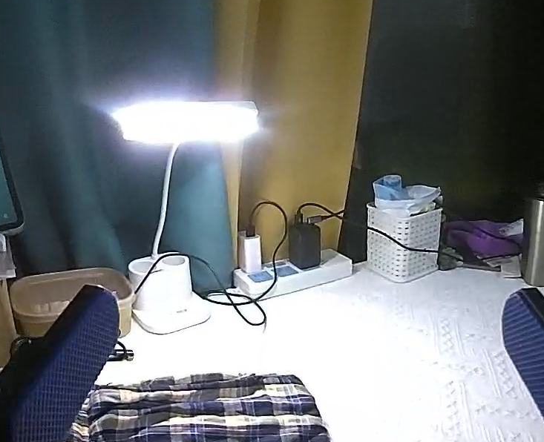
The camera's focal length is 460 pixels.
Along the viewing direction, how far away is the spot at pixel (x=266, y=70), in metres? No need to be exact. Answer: 0.64 metres
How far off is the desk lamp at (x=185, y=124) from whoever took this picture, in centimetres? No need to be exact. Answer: 47 centimetres
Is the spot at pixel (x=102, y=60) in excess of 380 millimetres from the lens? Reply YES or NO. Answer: YES
